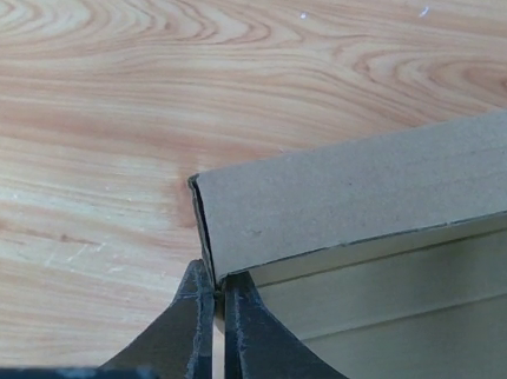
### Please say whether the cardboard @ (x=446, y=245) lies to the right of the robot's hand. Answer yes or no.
Yes.

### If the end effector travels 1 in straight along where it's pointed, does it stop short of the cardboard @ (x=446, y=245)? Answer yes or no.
Yes.

